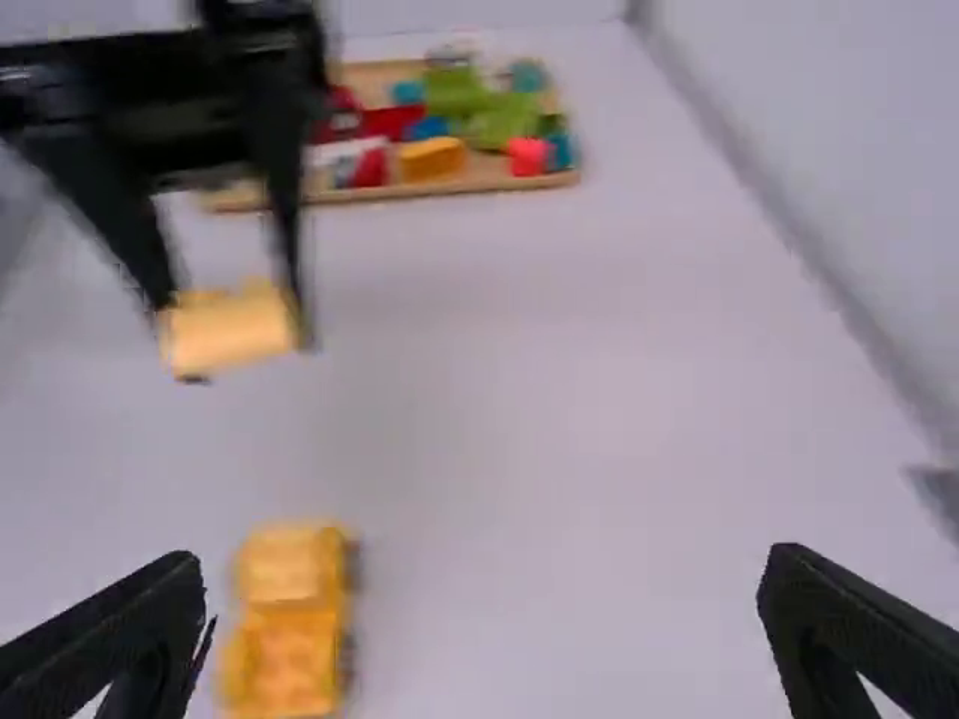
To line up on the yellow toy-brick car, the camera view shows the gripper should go down.
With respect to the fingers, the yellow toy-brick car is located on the left.
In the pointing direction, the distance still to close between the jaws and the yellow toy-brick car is twelve centimetres.
